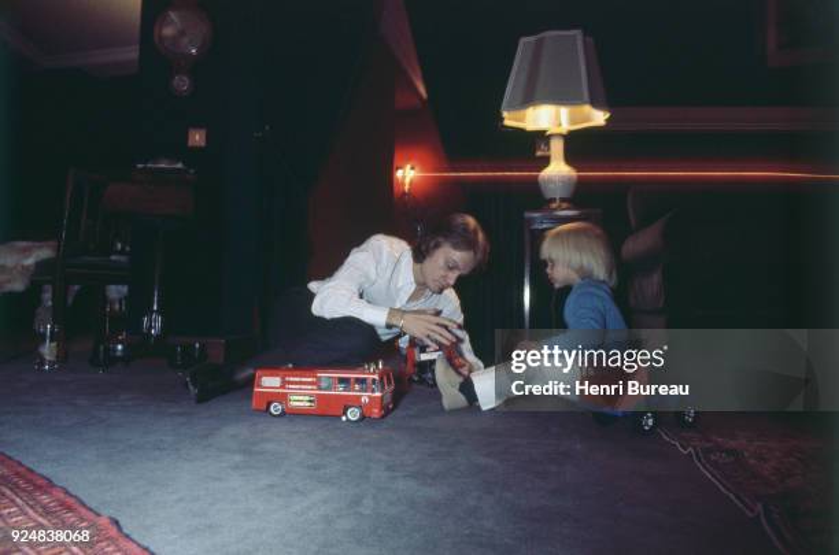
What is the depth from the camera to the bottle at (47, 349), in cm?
256.4
